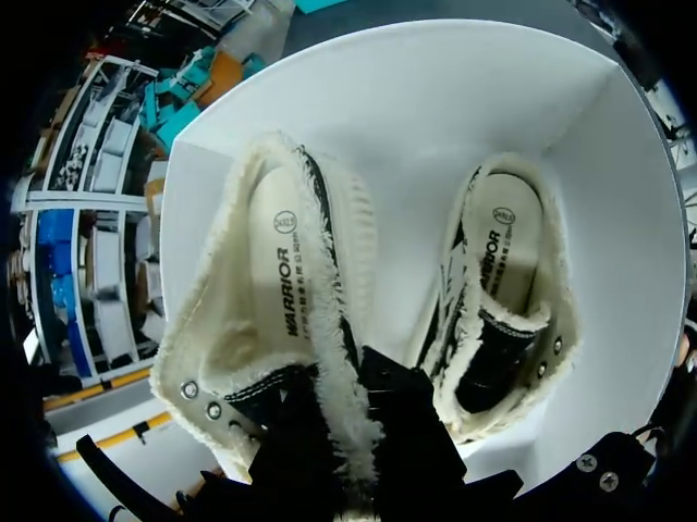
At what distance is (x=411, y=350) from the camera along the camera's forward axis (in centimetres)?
19.6

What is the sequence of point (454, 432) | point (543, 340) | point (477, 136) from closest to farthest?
point (543, 340) → point (454, 432) → point (477, 136)

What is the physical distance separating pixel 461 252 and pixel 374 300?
101 mm

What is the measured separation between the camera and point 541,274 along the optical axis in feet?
0.387

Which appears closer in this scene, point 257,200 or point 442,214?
point 257,200

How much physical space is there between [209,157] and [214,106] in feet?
0.189

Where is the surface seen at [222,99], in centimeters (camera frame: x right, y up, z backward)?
(-7.7, 9.8, -9.0)

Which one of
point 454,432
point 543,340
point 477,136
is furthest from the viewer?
point 477,136

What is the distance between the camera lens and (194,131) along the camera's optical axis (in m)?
0.108

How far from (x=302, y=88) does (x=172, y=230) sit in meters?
0.120

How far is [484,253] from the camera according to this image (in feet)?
0.499

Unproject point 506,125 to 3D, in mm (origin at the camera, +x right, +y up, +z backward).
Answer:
(121, 114, -128)

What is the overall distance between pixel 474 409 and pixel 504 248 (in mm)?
118

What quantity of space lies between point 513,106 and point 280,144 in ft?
0.503

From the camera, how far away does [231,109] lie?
10.1cm

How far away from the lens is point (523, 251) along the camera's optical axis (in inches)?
5.37

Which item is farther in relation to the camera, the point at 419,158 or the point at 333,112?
the point at 419,158

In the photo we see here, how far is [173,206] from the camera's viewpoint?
0.376 ft

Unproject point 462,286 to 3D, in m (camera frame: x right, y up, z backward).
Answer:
(0.055, -0.010, -0.109)

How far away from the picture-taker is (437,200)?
0.604ft

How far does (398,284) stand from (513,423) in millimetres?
149

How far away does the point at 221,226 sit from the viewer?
96mm

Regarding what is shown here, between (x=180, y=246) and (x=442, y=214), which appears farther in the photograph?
(x=442, y=214)
